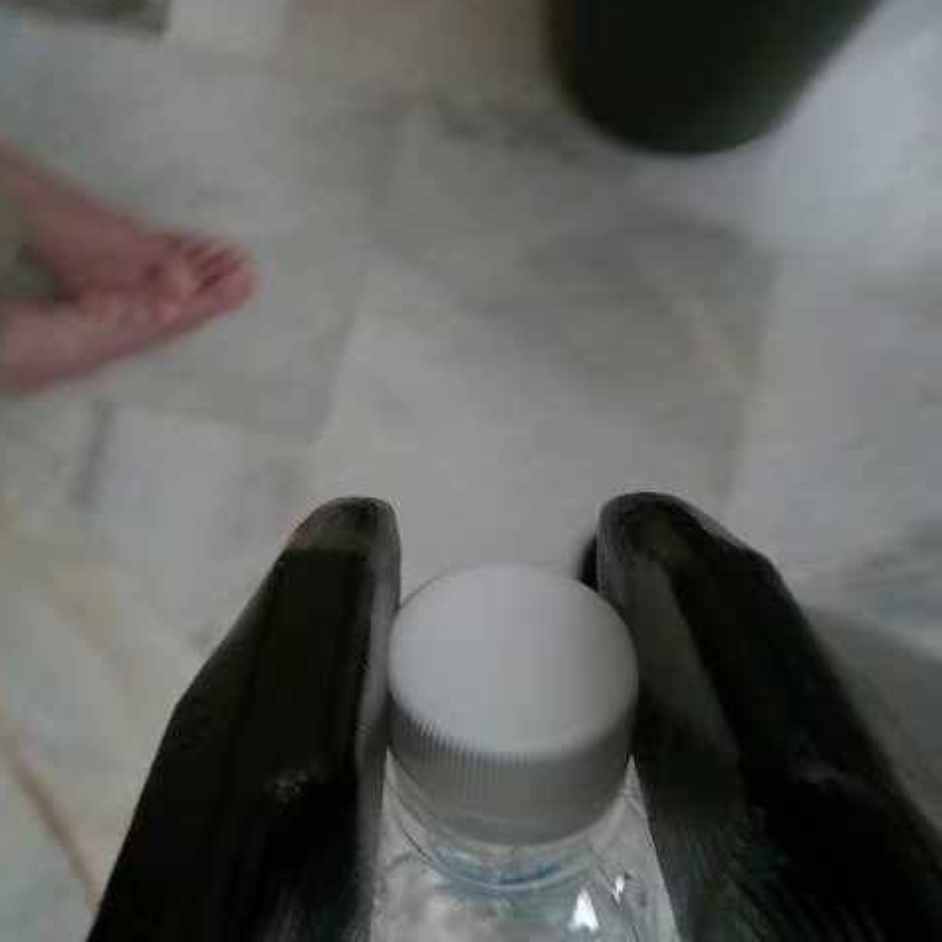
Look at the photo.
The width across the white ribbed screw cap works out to 24 millimeters.
